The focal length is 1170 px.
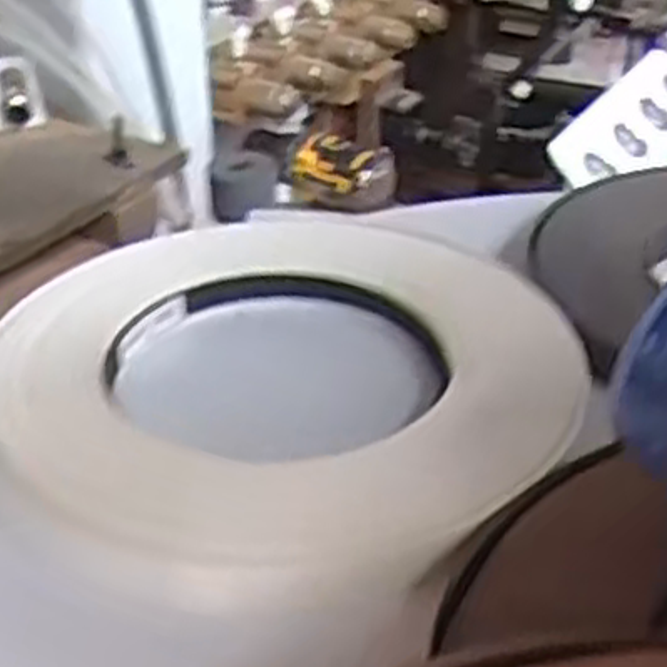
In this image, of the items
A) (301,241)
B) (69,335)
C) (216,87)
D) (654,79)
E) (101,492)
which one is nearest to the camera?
(101,492)

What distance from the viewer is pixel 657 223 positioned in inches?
24.97

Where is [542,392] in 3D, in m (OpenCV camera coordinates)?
(0.092, 0.026, 0.522)

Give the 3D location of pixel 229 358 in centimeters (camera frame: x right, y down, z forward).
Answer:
(-5.2, 1.3, 58.6)

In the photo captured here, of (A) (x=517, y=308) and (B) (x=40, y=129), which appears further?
(B) (x=40, y=129)

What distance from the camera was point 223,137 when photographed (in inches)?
39.65

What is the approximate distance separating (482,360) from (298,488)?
12.6 centimetres

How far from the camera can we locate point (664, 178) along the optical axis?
0.676 metres

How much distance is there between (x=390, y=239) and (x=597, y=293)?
10.8cm

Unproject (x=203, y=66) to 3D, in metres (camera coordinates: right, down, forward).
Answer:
(-0.105, -0.214, 0.945)

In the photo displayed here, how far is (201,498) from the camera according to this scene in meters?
0.437

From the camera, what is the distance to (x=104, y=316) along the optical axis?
0.573 meters

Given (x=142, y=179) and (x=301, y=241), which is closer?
(x=301, y=241)

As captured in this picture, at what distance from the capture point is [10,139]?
0.779m

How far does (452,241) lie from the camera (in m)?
0.626

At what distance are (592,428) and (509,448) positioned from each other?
0.124ft

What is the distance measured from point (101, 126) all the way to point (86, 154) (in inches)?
1.42

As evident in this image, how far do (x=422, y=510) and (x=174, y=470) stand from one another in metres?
0.097

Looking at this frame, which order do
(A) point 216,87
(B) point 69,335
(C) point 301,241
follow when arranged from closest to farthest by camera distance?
(B) point 69,335 < (C) point 301,241 < (A) point 216,87

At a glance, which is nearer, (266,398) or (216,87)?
(266,398)

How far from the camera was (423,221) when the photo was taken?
65.7cm

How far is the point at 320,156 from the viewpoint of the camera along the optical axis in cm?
96.9

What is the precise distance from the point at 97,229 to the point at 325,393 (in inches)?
9.31
